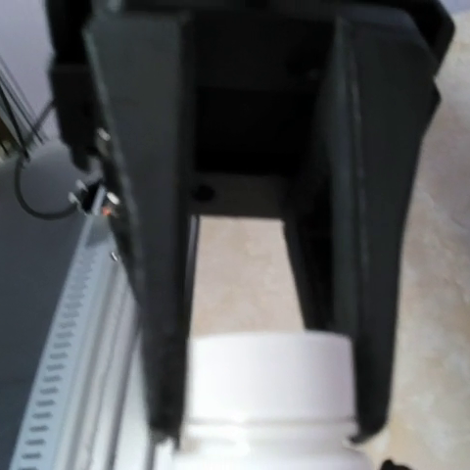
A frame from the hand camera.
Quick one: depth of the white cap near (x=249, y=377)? Around 68 mm.
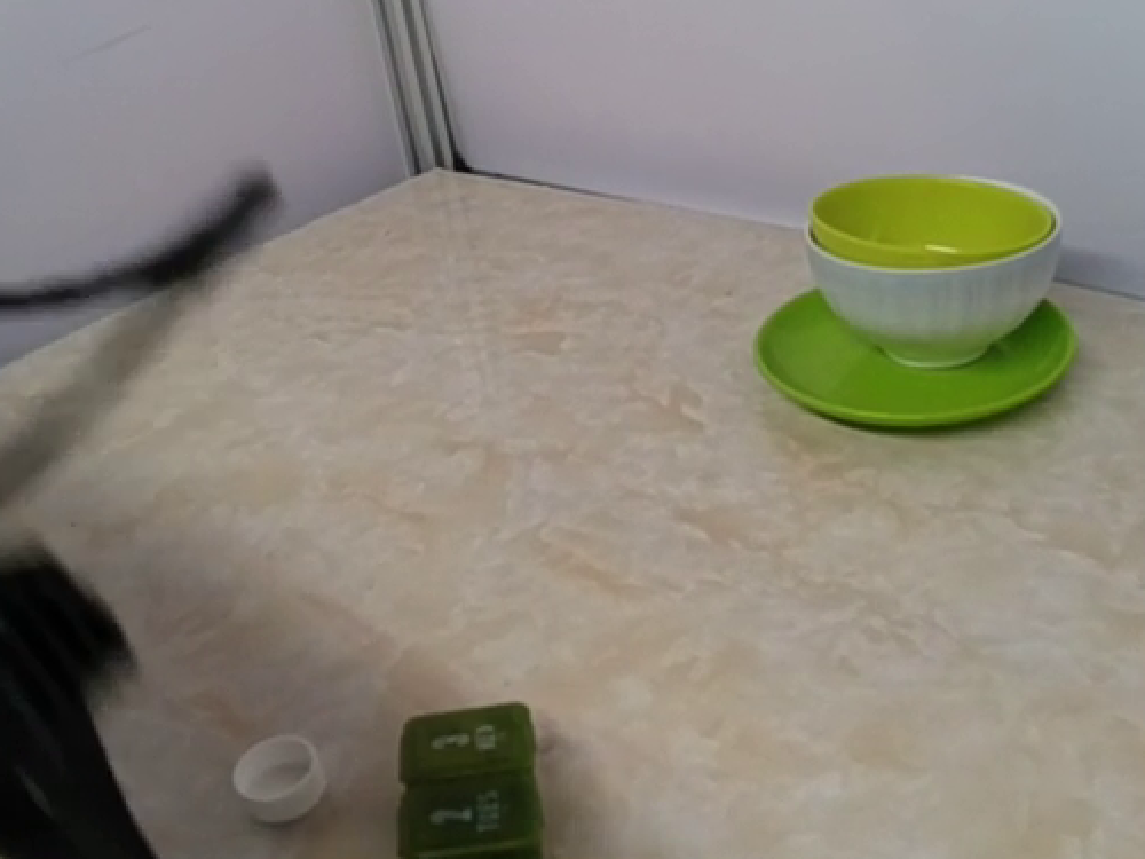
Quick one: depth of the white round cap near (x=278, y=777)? Around 379 mm.
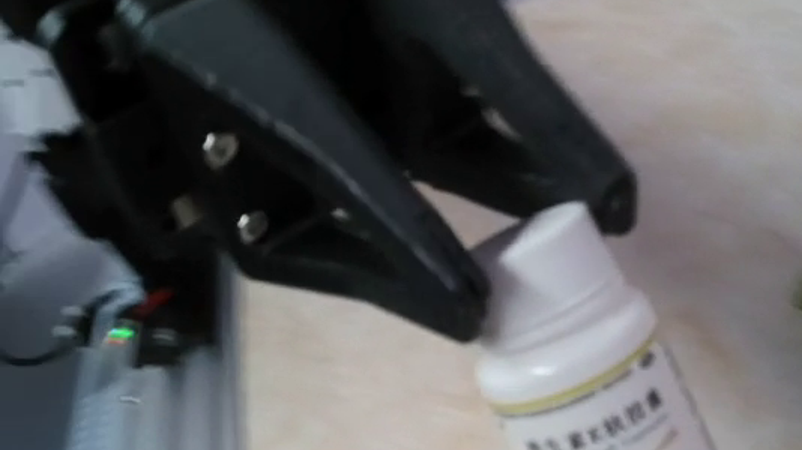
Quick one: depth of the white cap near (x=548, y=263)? Around 113 mm.
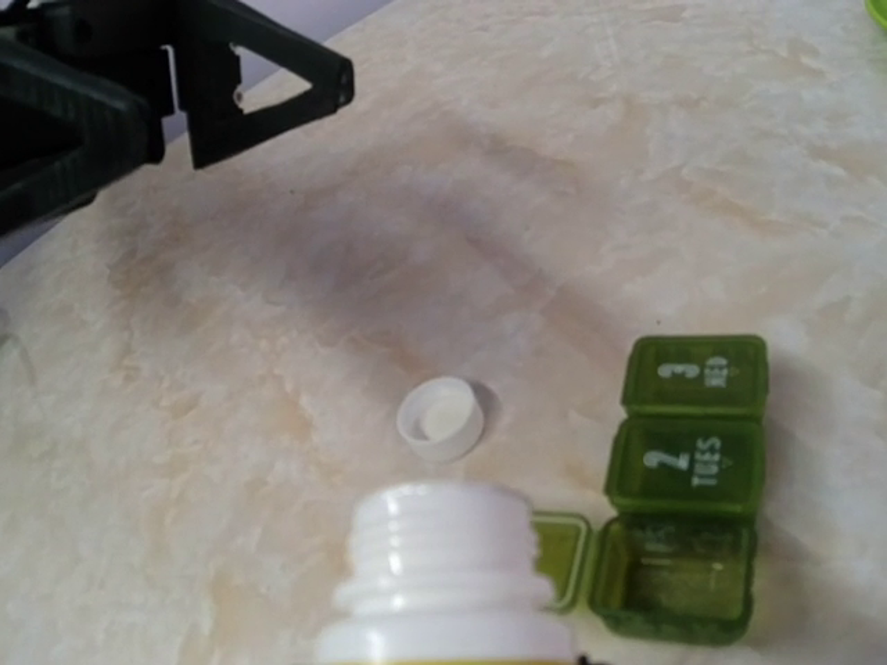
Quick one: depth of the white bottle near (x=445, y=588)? Around 76 mm.
